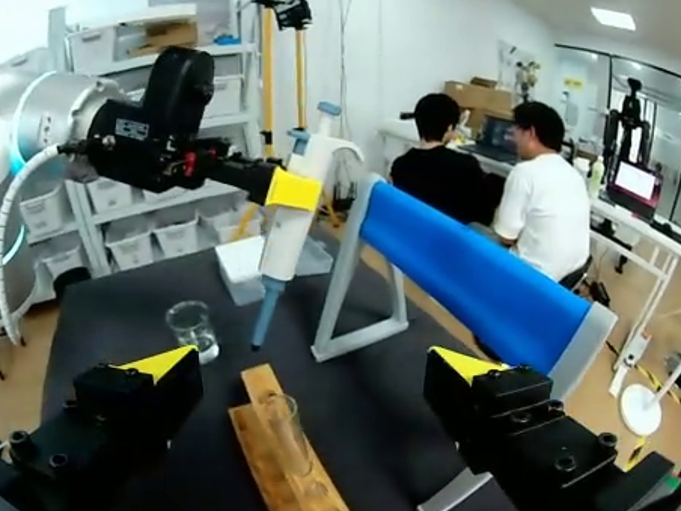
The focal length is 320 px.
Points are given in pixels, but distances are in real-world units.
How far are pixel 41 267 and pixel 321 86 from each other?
7.975ft

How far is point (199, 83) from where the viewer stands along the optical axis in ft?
0.65

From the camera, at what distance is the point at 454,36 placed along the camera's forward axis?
2694mm

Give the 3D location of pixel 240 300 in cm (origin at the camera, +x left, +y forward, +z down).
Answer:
(18.2, 56.0, 8.4)

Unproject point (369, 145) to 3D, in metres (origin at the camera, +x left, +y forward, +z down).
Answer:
(-0.279, 2.786, -1.002)

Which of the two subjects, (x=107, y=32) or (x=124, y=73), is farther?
(x=124, y=73)

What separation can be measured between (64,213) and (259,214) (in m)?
1.29

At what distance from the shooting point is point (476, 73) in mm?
3073

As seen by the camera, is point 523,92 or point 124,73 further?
point 523,92

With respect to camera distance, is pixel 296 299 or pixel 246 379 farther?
pixel 296 299

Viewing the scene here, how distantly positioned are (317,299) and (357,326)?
102mm

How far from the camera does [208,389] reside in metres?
0.40

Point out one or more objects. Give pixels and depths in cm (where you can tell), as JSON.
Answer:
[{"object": "beaker", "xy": [189, 329]}, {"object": "blue stand", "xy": [475, 282], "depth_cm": 23.5}]

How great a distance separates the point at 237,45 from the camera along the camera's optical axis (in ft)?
4.62

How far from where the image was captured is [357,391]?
41.5 centimetres

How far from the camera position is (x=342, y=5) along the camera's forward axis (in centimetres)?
200.6

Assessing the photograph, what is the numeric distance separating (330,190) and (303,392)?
8.103 feet

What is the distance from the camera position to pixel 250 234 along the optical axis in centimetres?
203.1
